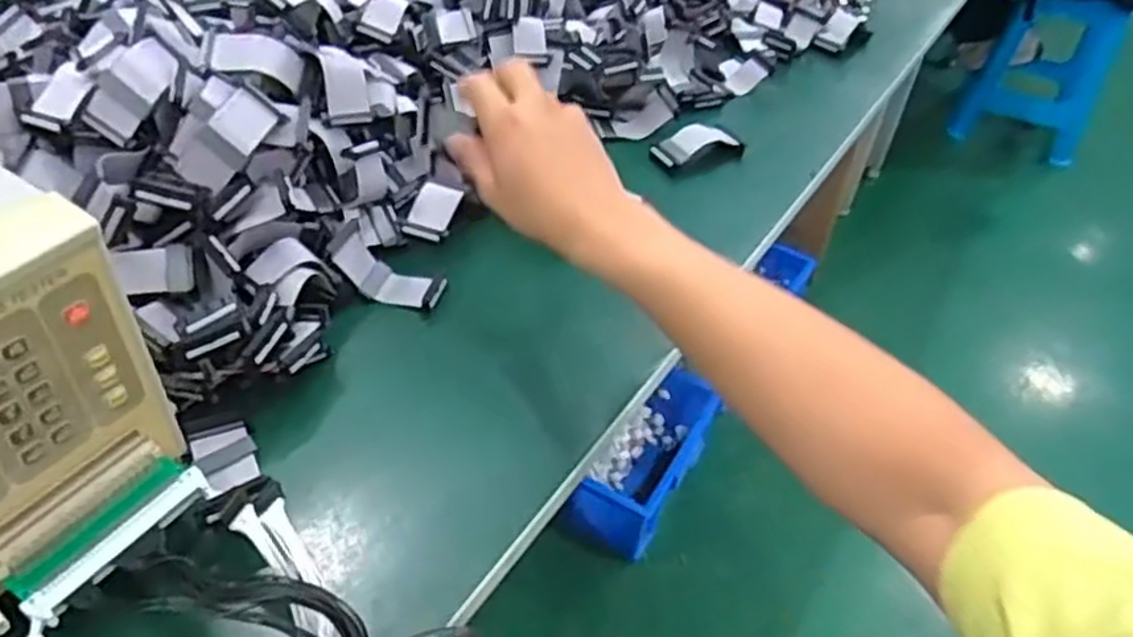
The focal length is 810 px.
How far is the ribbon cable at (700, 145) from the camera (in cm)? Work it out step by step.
Endpoints: (651, 156), (732, 135)
True size ≈ 8.2 cm
Apparent size = sqrt((732 - 651)^2 + (156 - 135)^2) = 84 px
Depth = focal length * true size / apparent size = 810 * 8.2 / 84 = 79.1 cm
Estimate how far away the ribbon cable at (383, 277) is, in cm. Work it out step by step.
Endpoints: (332, 238), (435, 306)
True size ≈ 9.4 cm
Apparent size = sqrt((435 - 332)^2 + (306 - 238)^2) = 123 px
Depth = focal length * true size / apparent size = 810 * 9.4 / 123 = 61.9 cm
